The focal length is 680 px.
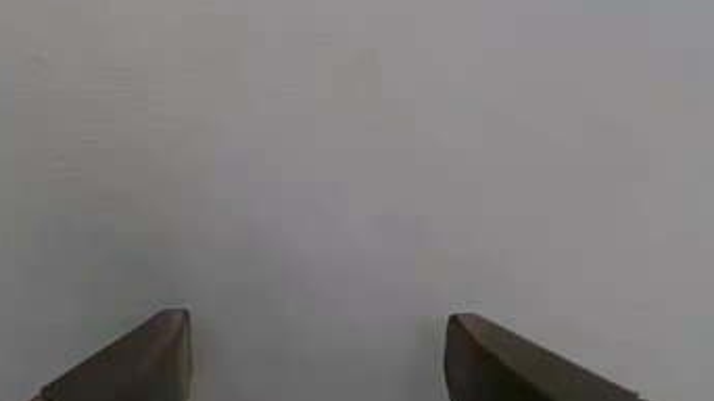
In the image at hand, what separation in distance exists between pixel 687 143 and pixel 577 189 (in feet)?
0.08

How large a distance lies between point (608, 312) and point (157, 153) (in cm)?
9.0

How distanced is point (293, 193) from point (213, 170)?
0.048ft

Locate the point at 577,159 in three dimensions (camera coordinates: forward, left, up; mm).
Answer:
(133, -40, 7)

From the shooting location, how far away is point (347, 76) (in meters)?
0.12

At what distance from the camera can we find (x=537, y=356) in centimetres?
9.1

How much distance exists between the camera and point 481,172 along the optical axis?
129 mm

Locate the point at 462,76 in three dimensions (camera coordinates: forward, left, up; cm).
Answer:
(12.7, -1.8, 2.2)

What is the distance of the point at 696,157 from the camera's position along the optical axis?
0.14 meters

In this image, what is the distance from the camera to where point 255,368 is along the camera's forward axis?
0.11m

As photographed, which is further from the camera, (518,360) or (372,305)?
(372,305)

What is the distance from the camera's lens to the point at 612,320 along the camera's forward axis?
0.451ft

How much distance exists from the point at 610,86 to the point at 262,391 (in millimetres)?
84

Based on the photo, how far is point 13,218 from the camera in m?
0.10

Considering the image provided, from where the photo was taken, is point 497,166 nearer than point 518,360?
No

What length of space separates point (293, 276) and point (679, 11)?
8.7 cm

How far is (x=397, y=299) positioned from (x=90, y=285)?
0.05 meters

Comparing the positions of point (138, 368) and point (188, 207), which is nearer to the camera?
point (138, 368)

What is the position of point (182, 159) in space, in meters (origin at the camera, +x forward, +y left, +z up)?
(0.110, 0.029, 0.007)

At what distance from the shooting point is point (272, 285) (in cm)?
11.6

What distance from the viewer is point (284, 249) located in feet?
0.39
